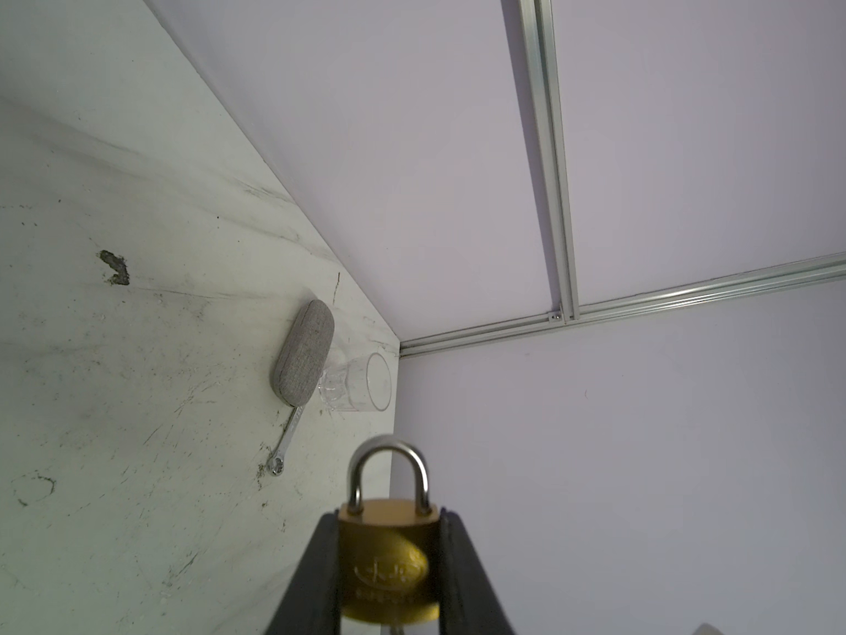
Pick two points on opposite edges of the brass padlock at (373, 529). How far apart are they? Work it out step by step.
Real size ≈ 2.2 cm
Endpoints: (339, 529), (438, 529)
Size in the image = 438 − 339 = 99 px
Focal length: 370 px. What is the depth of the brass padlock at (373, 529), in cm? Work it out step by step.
Distance = focal length × real size / size in the image = 370 × 2.2 / 99 = 8.2 cm
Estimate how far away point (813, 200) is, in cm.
55.8
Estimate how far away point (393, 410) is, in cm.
80.7
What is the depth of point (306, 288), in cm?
58.8
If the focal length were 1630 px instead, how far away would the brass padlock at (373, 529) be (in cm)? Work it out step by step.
Distance = focal length × real size / size in the image = 1630 × 2.2 / 99 = 36.2 cm
